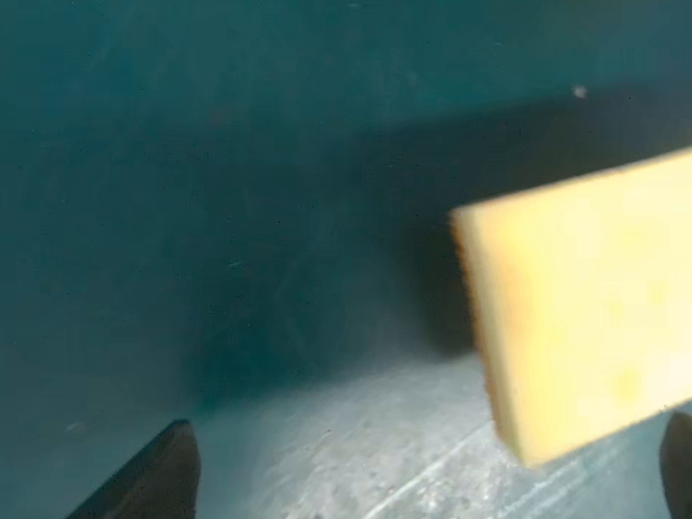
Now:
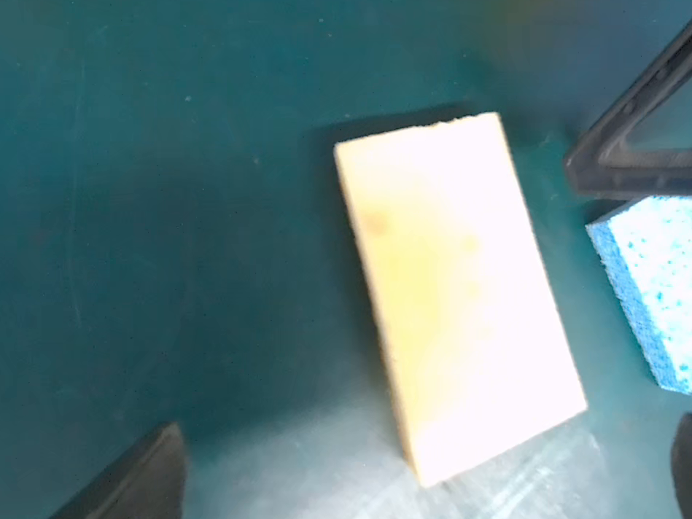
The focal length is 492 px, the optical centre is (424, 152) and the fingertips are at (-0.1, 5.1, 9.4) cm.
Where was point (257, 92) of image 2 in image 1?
[417, 9]
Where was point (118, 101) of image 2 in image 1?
out of view
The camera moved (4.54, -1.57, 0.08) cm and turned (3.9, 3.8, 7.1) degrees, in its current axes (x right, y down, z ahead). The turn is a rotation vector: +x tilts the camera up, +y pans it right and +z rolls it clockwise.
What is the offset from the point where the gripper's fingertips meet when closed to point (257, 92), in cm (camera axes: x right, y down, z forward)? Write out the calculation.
Same point in image 1: (417, 9)
Lens distortion: small
With the camera's turn undone = (417, 9) rotated by (-3.9, -3.8, -7.1) degrees = (369, 48)
Parallax in x = 369 - 257 = 112 px
Pixels from centre = 369 - 424 = -55 px
Depth = (focal length · move right - pixels from centre · move ahead) / parallax = (492 · 4.54 - (-55) · 0.08) / 112 = (2233.68 - (-4.4)) / 112 = 2238.08 / 112 = 20.0 cm
Right of the camera = (x - centre x) · depth / focal length = (257 - 424) · 20.0 / 492 = -6.8 cm
Down from the camera = (y - centre y) · depth / focal length = (92 - 152) · 20.0 / 492 = -2.4 cm
From the fingertips = (right, down, depth) - fingertips = (-6.8, -2.4, 20.0) - (-0.1, 5.1, 9.4) = (-6.7, -7.5, 10.6) cm
Would closing now pinch that exact spot? no
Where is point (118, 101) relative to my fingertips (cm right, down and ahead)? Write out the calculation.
Same point in image 1: out of view, so can't triangulate
Depth ≈ 18.1 cm
Right of the camera = (x - centre x) · depth / focal length = (118 - 424) · 18.1 / 492 = -11.3 cm
Down from the camera = (y - centre y) · depth / focal length = (101 - 152) · 18.1 / 492 = -1.9 cm
From the fingertips = (right, down, depth) - fingertips = (-11.3, -1.9, 18.1) - (-0.1, 5.1, 9.4) = (-11.2, -7.0, 8.7) cm
Would closing now pinch that exact spot? no
